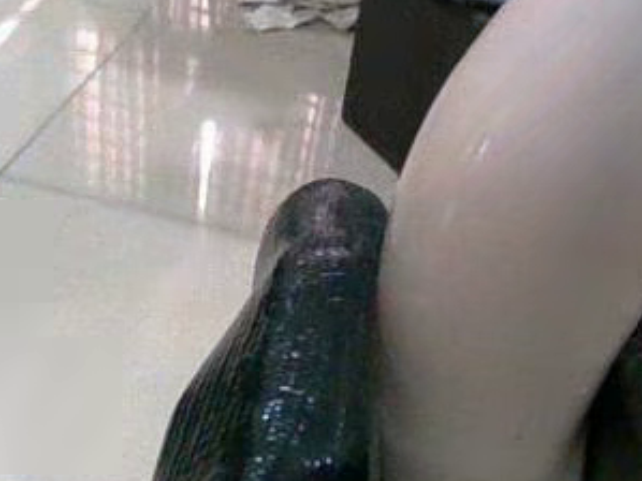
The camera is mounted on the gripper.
Can you tell how far the spot at [101, 179] is from the camera?
A) 1135 mm
B) 644 mm
A
What's the depth to the spot at [441, 127]?
A) 170 mm
B) 109 mm
C) 70 mm
C
Depth-wise, the spot at [20, 346] or the spot at [205, 196]: which comes first?
A) the spot at [205, 196]
B) the spot at [20, 346]
B
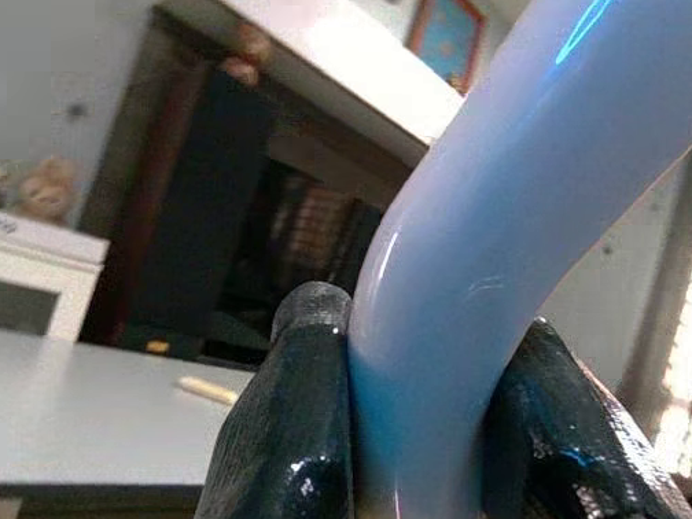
Can you tell how far the spot at [412, 205] is from the camera?
A) 66 mm
B) 40 mm
A
What's the depth to the spot at [514, 317]?
A) 34 mm
B) 135 mm
C) 67 mm
D) 17 mm
C
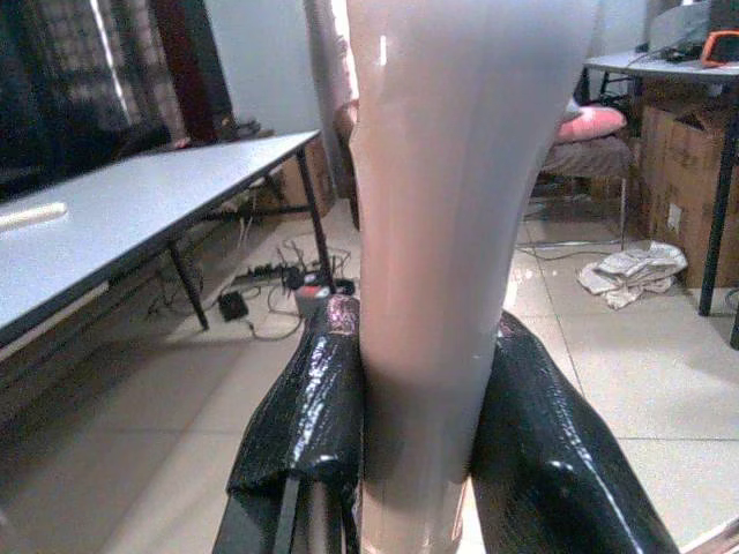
Can you tell how far the spot at [74, 274] is from the camera?
A) 583 mm
B) 319 mm
A
What's the depth to the spot at [708, 150]?
A) 6745 mm
B) 1262 mm
C) 3857 mm
D) 2206 mm
B
